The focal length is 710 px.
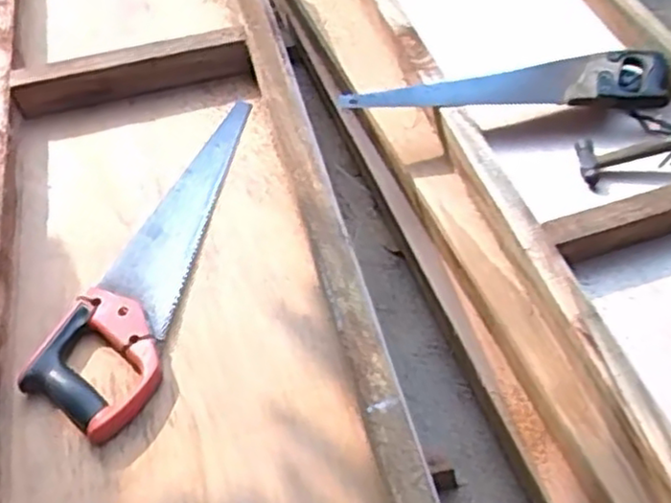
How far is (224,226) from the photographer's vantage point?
0.865 meters

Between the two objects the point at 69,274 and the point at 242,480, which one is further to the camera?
the point at 69,274

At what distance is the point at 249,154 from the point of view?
923 millimetres

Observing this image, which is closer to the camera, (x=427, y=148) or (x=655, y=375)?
(x=655, y=375)

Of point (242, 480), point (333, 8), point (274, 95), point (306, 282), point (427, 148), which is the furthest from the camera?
point (333, 8)

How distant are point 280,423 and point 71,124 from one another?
1.797 feet

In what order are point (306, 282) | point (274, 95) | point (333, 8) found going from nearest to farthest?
point (306, 282)
point (274, 95)
point (333, 8)

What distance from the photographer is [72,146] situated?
0.977m

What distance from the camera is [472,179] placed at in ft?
3.327

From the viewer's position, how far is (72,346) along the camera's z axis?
2.456ft

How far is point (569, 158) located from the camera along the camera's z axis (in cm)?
102.1

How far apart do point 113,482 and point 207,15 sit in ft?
2.555

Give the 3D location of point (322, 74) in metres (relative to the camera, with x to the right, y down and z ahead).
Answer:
(-0.025, -0.347, 1.397)

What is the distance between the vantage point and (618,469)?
767mm

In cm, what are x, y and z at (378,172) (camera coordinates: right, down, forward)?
(7.1, -13.1, 119.2)

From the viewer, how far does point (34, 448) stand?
2.267 feet

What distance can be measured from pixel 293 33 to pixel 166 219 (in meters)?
0.780

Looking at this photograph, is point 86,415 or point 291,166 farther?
point 291,166

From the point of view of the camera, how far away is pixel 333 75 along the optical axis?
134.3 centimetres

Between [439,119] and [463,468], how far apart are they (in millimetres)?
505

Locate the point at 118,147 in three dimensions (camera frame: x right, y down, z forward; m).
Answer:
(-0.295, -0.142, 0.973)

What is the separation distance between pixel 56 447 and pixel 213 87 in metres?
0.527

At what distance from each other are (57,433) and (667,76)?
943mm
